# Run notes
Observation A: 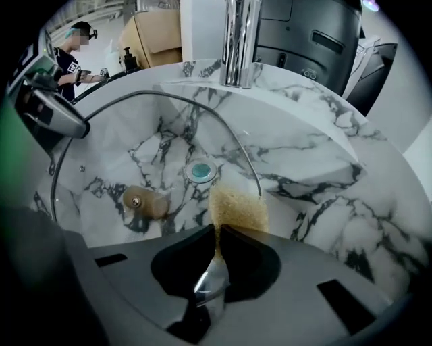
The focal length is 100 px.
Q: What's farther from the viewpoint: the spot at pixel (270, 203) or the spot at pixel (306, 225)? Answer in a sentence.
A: Of the spot at pixel (270, 203) and the spot at pixel (306, 225), the more remote from the camera is the spot at pixel (270, 203).
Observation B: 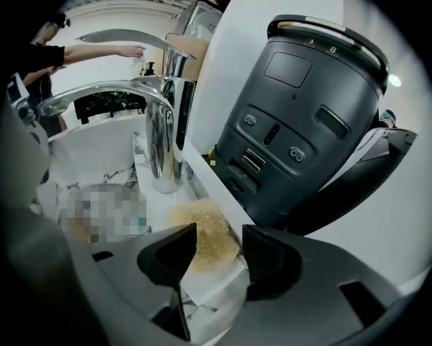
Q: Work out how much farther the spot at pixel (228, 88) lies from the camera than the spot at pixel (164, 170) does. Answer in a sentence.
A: The additional distance from the camera to the spot at pixel (228, 88), beyond the spot at pixel (164, 170), is 410 millimetres.
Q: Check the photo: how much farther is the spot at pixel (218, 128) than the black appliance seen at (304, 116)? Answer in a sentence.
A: The depth of the spot at pixel (218, 128) minus the depth of the black appliance seen at (304, 116) comes out to 495 millimetres.
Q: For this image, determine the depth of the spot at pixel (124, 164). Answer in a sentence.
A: The distance between the lens and the spot at pixel (124, 164) is 268 millimetres.
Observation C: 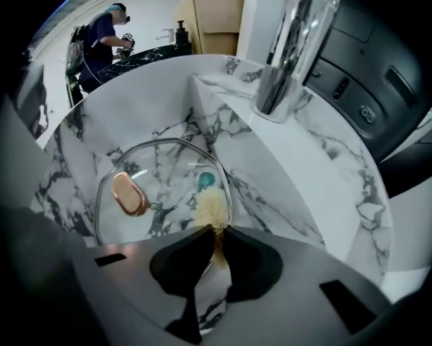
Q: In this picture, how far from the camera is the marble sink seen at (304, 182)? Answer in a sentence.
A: The depth of the marble sink seen at (304, 182) is 67 millimetres.
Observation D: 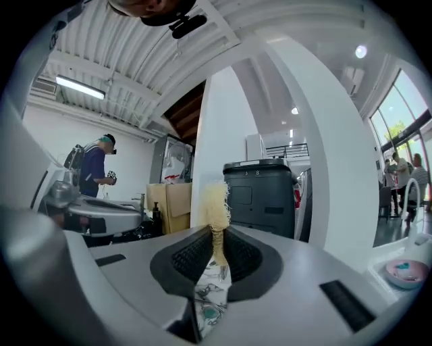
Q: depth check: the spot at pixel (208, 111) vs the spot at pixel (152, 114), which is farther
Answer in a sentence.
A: Comparing the spot at pixel (208, 111) with the spot at pixel (152, 114), the object at greater depth is the spot at pixel (152, 114).
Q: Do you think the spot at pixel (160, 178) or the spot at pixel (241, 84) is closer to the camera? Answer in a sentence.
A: Between the spot at pixel (241, 84) and the spot at pixel (160, 178), the nearer to the camera turns out to be the spot at pixel (160, 178).
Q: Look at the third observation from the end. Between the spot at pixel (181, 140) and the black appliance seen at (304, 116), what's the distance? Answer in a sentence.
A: The direct distance between the spot at pixel (181, 140) and the black appliance seen at (304, 116) works out to 395 millimetres.
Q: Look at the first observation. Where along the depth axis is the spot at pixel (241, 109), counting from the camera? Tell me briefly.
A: The depth of the spot at pixel (241, 109) is 107 millimetres.
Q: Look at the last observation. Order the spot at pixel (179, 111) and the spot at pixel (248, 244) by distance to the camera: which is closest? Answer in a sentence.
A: Depth-wise, of the spot at pixel (179, 111) and the spot at pixel (248, 244), the nearer is the spot at pixel (248, 244).
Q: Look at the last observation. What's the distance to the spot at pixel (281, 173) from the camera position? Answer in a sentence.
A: The distance between the lens and the spot at pixel (281, 173) is 626 millimetres.
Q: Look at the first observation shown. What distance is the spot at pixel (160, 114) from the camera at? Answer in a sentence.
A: The spot at pixel (160, 114) lies at roughly 239 millimetres from the camera.
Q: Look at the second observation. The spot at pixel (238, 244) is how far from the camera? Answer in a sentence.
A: Relative to the camera, the spot at pixel (238, 244) sits at a depth of 115 millimetres.
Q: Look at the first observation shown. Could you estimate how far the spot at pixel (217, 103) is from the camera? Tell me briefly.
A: The depth of the spot at pixel (217, 103) is 121 millimetres.
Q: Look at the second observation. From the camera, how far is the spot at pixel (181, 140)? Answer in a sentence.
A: In camera coordinates, the spot at pixel (181, 140) has a depth of 108 millimetres.
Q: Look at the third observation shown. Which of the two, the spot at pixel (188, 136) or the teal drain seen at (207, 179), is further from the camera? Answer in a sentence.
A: Comparing the spot at pixel (188, 136) with the teal drain seen at (207, 179), the object at greater depth is the spot at pixel (188, 136).
